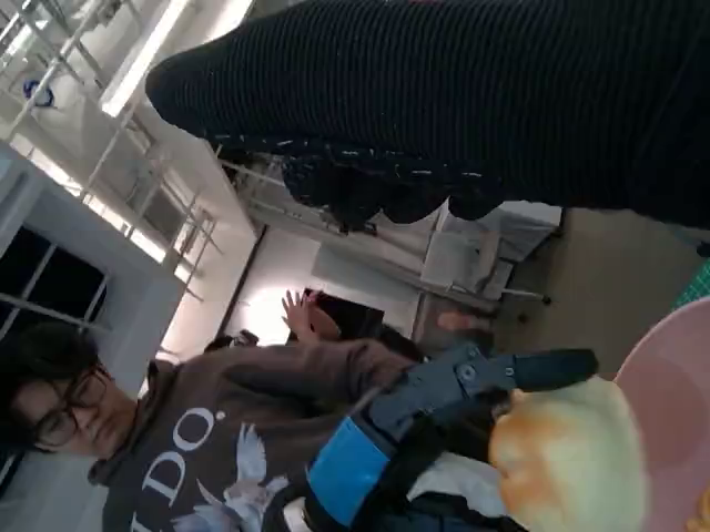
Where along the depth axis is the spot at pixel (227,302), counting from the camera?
Close to 4.57 m.
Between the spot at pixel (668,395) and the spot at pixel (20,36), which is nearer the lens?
That would be the spot at pixel (668,395).
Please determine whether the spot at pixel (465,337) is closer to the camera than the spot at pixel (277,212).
yes
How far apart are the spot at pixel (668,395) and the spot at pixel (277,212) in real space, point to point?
Roughly 4.48 m.
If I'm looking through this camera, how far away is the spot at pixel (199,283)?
The camera is 4.63 m from the spot at pixel (199,283).
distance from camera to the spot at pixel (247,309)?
It's 4.55 m away.
